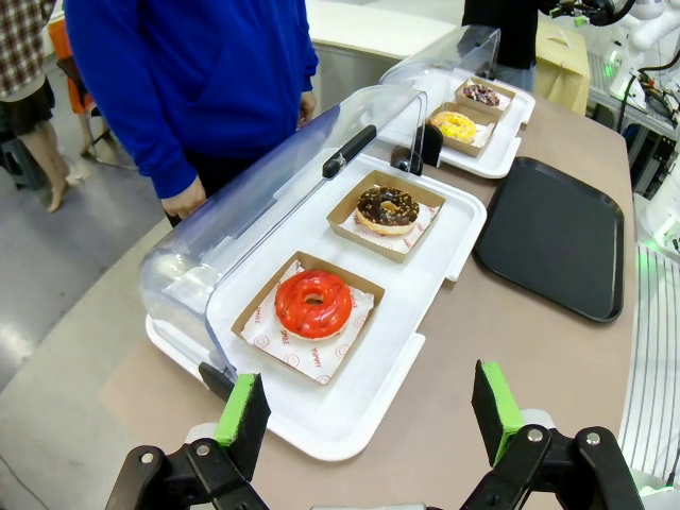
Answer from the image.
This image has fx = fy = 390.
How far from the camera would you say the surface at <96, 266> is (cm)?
around 173.3 cm
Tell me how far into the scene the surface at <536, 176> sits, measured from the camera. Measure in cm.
around 68.8 cm
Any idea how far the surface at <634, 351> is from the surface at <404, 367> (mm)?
around 528 mm
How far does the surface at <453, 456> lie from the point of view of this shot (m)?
around 0.365 m
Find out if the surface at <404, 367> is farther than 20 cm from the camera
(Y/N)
Y
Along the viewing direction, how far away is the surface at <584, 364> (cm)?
around 42.9 cm
